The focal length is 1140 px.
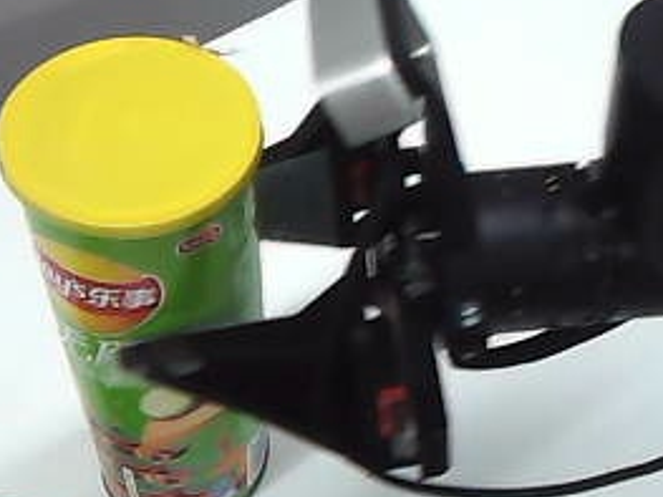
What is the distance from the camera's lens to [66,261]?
0.33 m

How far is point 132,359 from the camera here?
1.165 ft

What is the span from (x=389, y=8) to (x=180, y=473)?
0.20 meters

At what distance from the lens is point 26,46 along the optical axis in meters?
1.04

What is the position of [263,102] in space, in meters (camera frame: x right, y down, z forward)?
(-0.036, -0.078, 0.617)

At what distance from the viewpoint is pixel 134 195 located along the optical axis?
0.32 metres

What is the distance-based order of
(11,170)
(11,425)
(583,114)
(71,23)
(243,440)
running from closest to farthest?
(11,170), (243,440), (11,425), (583,114), (71,23)

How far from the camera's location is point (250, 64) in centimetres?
63.4

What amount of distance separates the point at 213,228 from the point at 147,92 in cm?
4.7

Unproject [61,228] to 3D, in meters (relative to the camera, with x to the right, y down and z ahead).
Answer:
(-0.072, -0.006, 0.319)

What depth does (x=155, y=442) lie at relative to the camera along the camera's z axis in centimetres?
41.6

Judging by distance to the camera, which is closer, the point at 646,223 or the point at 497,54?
the point at 646,223

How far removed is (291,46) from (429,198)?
12.71 inches

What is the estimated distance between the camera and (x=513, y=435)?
49.9 cm

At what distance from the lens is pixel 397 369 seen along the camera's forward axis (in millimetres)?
336

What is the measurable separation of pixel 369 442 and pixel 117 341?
82mm

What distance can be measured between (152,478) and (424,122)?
0.19m

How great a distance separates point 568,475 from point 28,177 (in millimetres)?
273

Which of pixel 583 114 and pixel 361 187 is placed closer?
pixel 361 187

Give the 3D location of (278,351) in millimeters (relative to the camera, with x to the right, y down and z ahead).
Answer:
(-15, 30, 343)

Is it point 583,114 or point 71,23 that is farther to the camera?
point 71,23

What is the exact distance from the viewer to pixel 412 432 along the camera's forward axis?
0.34 meters

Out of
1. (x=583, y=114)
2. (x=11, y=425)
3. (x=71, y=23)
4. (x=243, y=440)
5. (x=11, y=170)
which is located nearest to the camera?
(x=11, y=170)
